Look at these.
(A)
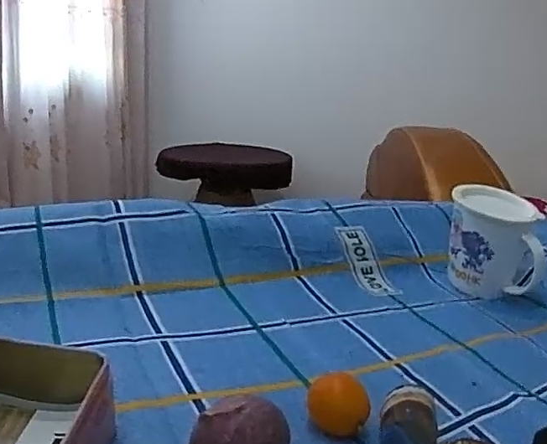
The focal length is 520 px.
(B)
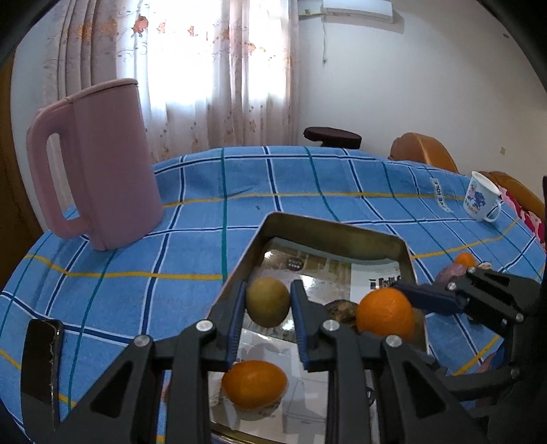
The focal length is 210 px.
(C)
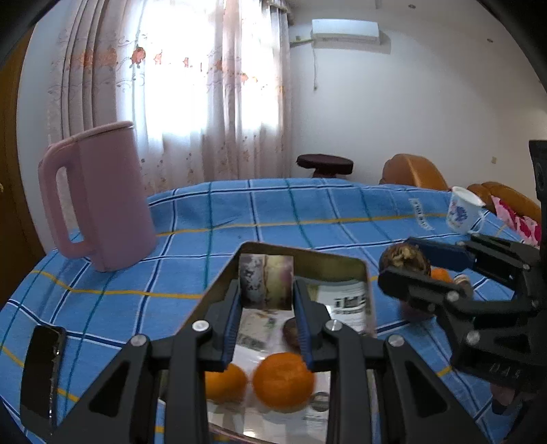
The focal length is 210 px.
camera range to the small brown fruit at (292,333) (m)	0.17
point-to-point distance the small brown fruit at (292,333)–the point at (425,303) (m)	0.12
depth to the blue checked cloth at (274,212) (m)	0.38
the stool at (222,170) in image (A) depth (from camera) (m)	2.14
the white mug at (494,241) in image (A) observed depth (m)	0.48
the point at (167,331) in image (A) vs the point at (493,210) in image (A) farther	point at (493,210) in image (A)
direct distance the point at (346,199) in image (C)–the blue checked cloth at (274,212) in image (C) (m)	0.15
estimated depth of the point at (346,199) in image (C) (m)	0.40
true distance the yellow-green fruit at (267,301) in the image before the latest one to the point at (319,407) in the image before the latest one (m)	0.09
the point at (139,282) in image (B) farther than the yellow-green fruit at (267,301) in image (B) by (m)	0.08
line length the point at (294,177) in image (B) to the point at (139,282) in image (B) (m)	0.28
